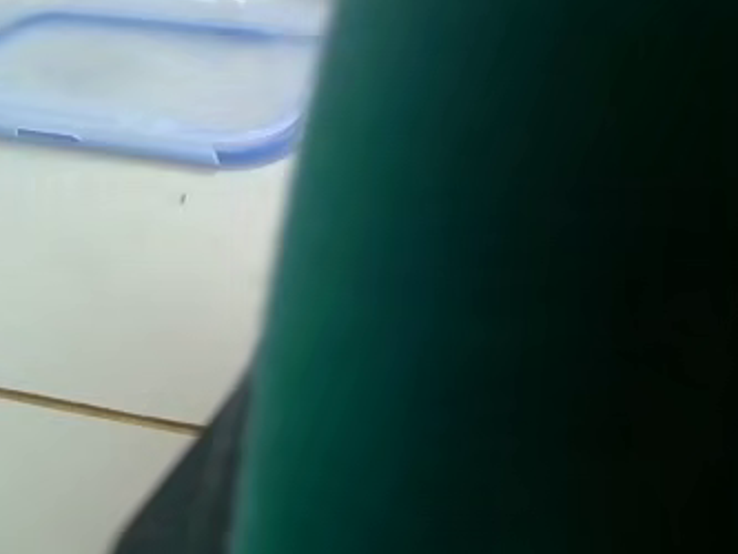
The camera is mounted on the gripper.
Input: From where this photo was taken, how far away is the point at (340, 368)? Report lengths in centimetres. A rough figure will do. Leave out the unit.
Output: 6
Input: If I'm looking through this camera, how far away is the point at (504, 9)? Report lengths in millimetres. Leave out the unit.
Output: 60
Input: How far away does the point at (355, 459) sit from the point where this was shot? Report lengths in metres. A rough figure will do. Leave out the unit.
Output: 0.06
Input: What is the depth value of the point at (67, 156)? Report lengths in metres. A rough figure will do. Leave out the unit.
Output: 0.37
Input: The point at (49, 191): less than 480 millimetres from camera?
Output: Yes
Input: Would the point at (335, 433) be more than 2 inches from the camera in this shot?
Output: Yes
